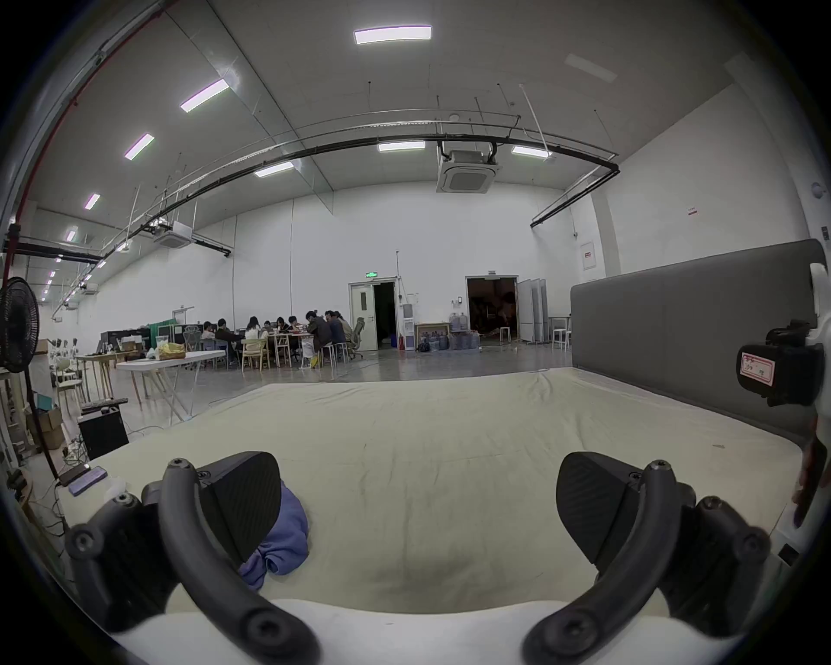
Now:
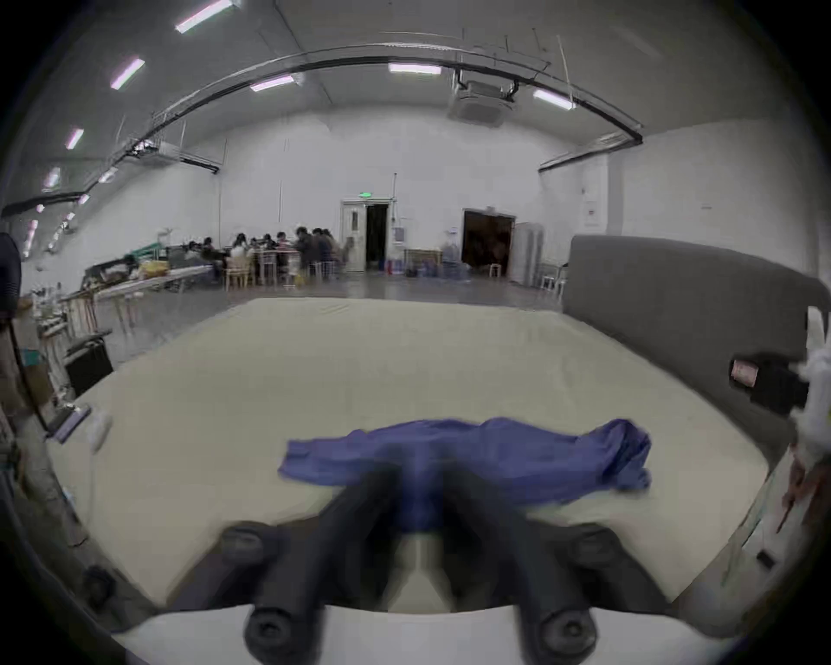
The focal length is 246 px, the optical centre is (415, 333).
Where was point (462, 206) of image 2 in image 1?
[464, 275]
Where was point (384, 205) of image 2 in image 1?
[391, 283]
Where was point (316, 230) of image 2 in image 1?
[327, 312]
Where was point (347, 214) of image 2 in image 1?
[356, 295]
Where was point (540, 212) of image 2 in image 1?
[540, 267]
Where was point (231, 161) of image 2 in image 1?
[242, 245]
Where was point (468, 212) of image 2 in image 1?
[470, 279]
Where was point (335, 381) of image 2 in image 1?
[348, 467]
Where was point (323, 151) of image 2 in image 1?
[327, 234]
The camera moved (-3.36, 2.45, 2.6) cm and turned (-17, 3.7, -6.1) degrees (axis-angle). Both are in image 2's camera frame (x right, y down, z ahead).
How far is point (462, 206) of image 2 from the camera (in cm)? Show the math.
Same point in image 1: (464, 275)
Lens distortion: too large to triangulate
Depth ≈ 646.8 cm
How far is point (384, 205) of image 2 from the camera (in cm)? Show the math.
Same point in image 1: (391, 283)
Lens distortion: too large to triangulate
Depth ≈ 642.3 cm
